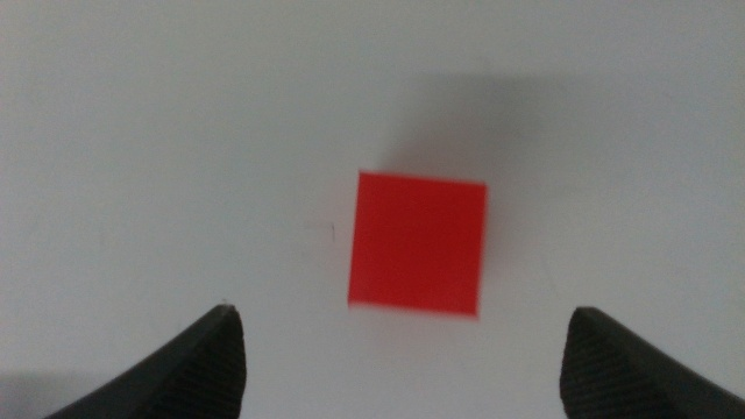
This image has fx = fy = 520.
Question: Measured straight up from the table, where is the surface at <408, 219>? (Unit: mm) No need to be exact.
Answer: 45

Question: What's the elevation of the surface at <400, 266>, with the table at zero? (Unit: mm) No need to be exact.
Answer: 46

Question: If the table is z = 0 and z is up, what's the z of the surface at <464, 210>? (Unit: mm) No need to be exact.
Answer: 45

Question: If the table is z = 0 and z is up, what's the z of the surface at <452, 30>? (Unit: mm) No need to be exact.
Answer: 0

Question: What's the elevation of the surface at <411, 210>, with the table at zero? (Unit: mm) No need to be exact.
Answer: 45

